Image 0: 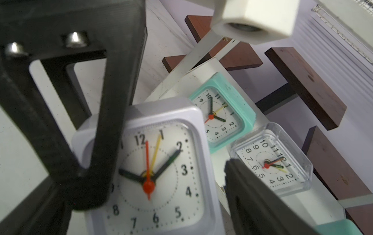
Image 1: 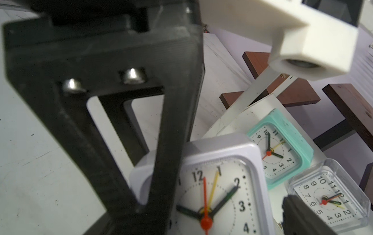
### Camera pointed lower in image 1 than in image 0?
no

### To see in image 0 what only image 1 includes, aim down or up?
up

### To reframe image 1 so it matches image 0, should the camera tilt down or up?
down

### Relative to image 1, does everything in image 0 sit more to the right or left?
left

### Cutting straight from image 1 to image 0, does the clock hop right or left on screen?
left

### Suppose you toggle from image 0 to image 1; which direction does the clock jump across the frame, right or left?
right

